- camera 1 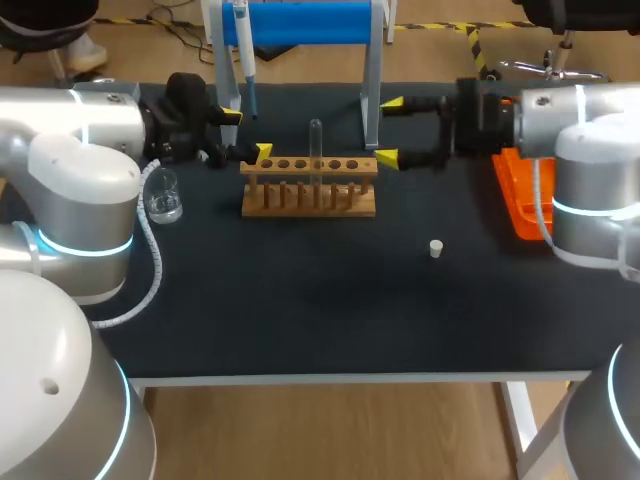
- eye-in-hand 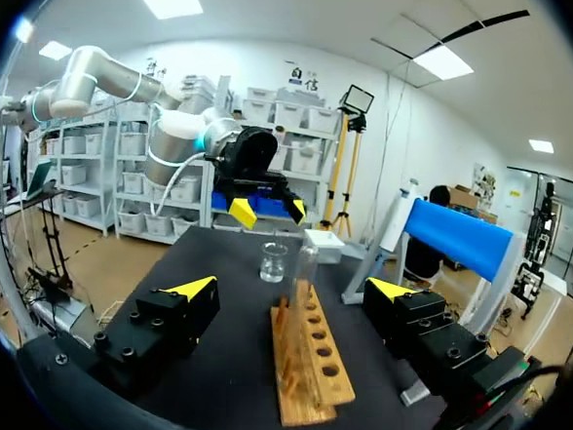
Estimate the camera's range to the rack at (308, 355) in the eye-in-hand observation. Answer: 0.20 m
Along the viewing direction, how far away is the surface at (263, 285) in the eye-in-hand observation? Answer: 0.47 m
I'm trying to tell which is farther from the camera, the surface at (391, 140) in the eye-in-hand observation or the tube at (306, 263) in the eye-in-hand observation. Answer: the surface at (391, 140) in the eye-in-hand observation
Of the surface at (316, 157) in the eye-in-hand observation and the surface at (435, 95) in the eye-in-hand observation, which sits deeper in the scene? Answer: the surface at (435, 95) in the eye-in-hand observation
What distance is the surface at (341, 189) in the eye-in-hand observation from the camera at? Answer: 2.47 m
